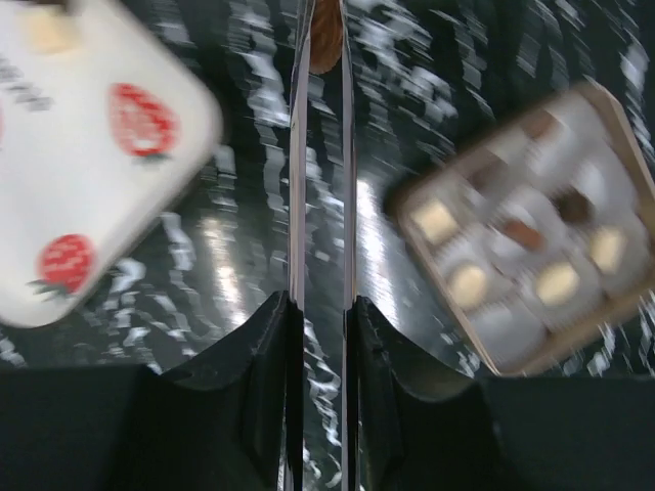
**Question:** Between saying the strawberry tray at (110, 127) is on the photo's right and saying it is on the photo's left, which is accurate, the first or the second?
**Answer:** The second

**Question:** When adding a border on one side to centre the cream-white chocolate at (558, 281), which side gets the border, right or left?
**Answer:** Right

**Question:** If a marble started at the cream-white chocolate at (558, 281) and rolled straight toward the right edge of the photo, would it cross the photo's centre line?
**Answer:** No

